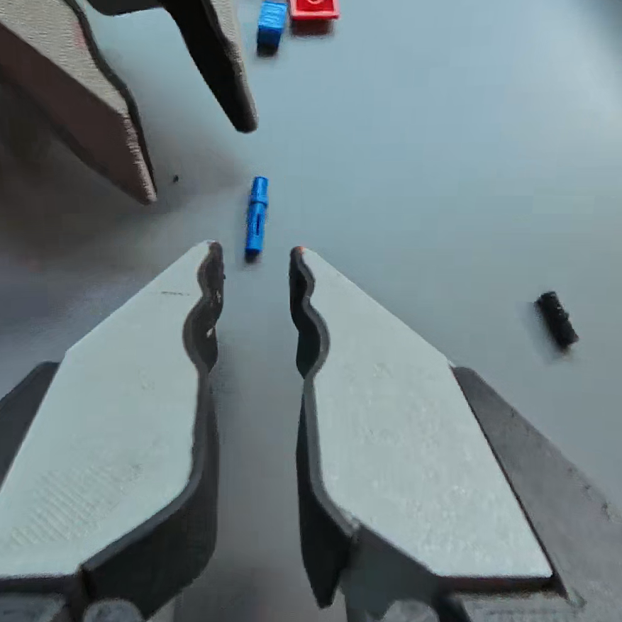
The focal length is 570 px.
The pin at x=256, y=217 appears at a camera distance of 16.6 centimeters.
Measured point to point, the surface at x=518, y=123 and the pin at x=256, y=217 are 9.6 centimeters apart.
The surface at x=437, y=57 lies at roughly 20.1 centimeters from the camera.
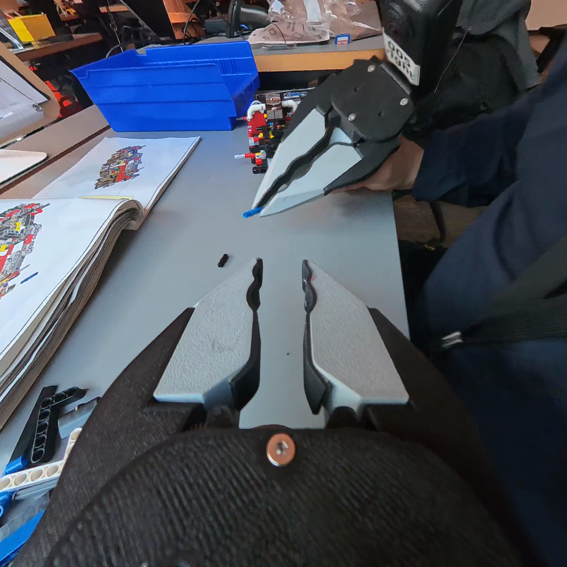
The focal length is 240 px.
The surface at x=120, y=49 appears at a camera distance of 246.7 centimeters.
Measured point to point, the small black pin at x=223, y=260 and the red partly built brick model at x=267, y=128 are 20.7 centimeters apart.
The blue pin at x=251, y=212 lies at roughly 22.1 centimeters from the camera.
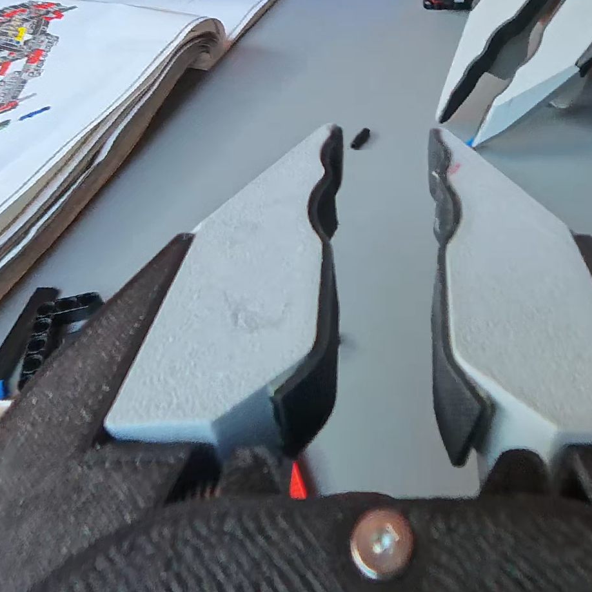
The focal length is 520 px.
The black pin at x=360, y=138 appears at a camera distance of 27.8 centimeters.
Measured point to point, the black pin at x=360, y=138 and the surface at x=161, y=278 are 21.3 centimeters apart.
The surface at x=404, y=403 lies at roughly 19.5 centimeters from the camera.
